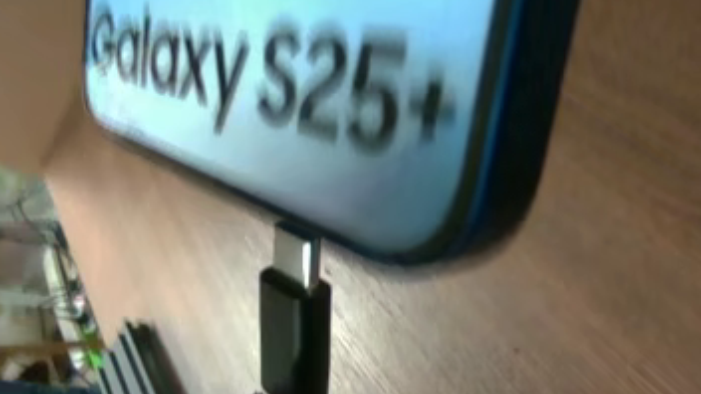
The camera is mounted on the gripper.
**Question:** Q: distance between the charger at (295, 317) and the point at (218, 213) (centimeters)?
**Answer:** Straight line: 43.4 centimeters.

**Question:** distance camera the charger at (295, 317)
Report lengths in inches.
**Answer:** Its depth is about 3.4 inches.

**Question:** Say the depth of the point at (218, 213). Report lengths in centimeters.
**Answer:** Roughly 51.0 centimeters.

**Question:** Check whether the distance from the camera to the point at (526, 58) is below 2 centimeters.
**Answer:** No

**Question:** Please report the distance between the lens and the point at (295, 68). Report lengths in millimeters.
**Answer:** 60 millimeters, roughly.

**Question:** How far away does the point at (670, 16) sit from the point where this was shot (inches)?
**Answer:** The depth is 12.3 inches.

